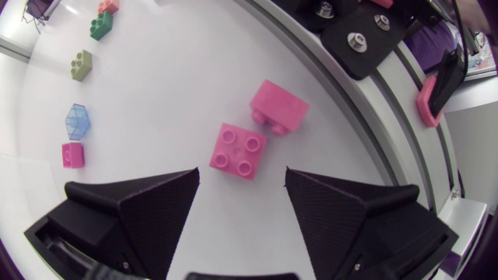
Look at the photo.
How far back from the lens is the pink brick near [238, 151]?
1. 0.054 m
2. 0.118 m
2. 0.118 m
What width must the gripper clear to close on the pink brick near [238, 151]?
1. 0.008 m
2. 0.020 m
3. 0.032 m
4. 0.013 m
3. 0.032 m
